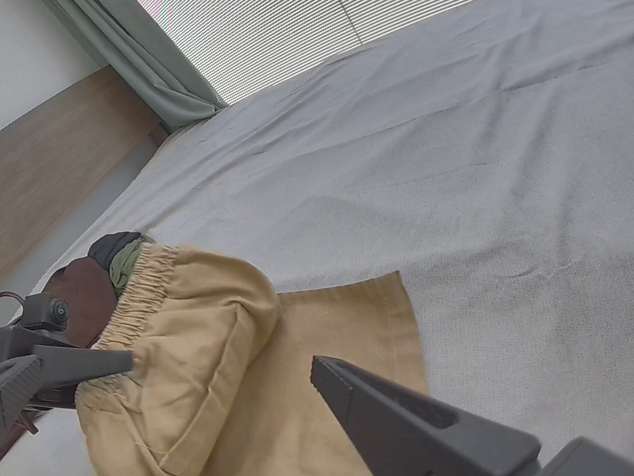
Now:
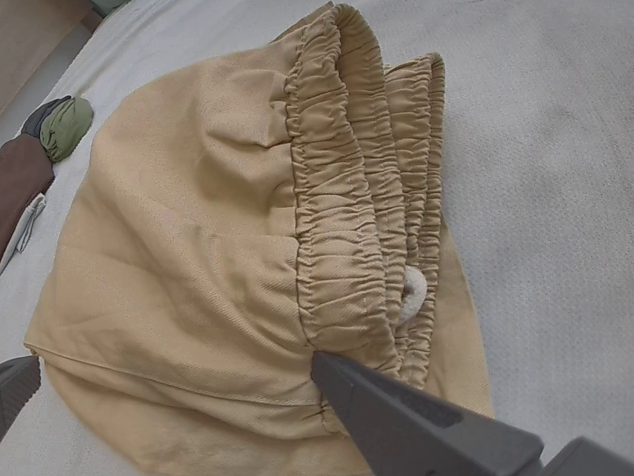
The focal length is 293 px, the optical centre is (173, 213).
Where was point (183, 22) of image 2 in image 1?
[254, 193]
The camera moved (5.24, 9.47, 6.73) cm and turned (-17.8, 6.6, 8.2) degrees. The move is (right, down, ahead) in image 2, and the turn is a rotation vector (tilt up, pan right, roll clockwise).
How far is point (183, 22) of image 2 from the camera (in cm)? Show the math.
In image 1: (254, 193)
Lens distortion: too large to triangulate
Depth: about 41.6 cm
